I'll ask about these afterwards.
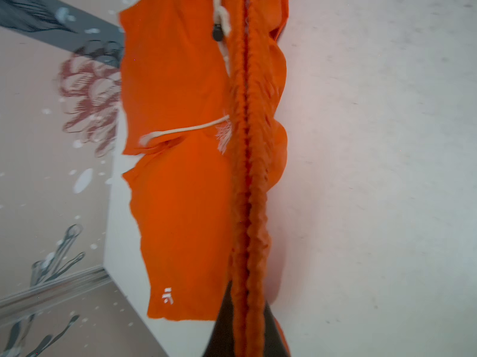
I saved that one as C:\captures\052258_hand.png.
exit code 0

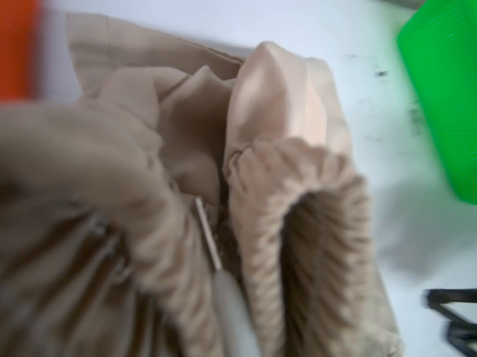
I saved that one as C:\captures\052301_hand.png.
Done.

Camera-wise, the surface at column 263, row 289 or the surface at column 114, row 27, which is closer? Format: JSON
{"result": "surface at column 263, row 289"}
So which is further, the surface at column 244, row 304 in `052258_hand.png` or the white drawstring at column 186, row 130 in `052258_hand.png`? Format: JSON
{"result": "white drawstring at column 186, row 130 in `052258_hand.png`"}
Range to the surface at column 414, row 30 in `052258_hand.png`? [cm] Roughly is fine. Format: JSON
{"result_cm": 17}
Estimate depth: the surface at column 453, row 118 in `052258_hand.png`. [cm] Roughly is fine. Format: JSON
{"result_cm": 16}
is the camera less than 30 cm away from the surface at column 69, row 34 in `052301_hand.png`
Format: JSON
{"result": true}
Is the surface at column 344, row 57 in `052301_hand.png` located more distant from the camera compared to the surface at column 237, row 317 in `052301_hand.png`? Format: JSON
{"result": true}
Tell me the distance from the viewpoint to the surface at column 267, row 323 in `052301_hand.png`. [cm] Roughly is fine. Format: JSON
{"result_cm": 7}
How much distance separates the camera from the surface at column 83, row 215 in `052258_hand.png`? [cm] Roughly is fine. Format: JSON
{"result_cm": 55}
